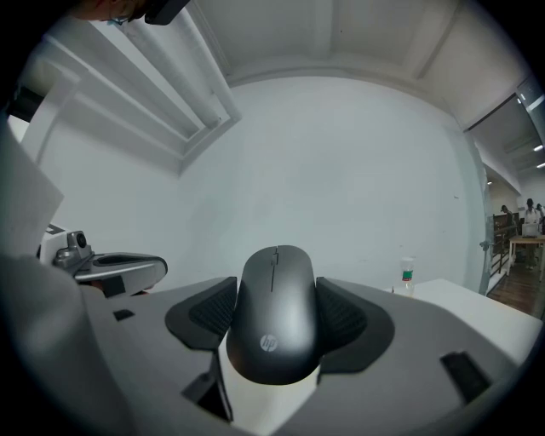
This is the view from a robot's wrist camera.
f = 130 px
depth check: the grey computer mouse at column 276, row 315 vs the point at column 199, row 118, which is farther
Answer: point at column 199, row 118
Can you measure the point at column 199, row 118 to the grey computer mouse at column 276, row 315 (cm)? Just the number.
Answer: 118.3
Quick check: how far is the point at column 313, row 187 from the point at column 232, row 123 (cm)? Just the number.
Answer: 74.5
